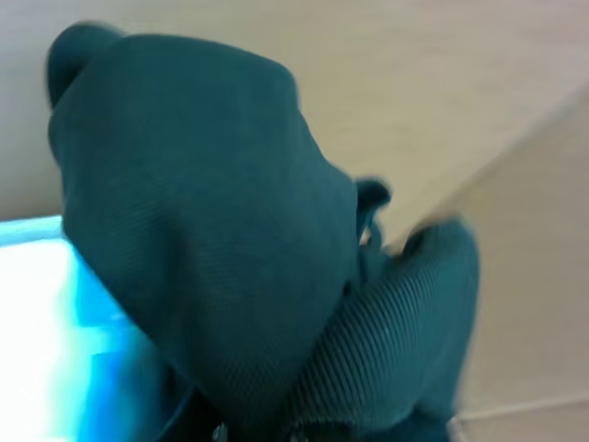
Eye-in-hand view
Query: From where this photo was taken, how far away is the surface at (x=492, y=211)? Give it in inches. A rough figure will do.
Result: 16 in
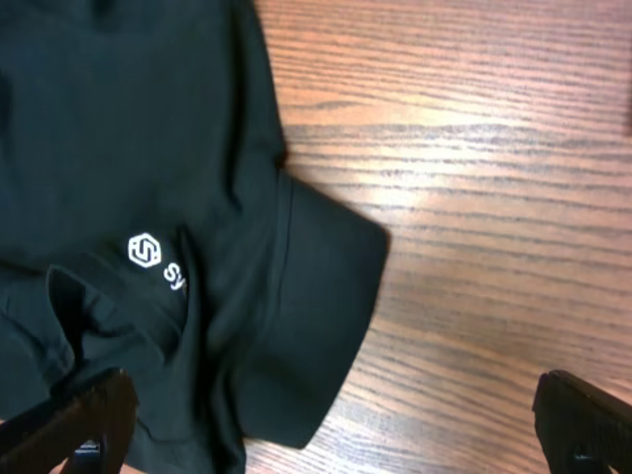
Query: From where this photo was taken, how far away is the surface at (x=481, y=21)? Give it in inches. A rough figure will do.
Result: 9 in
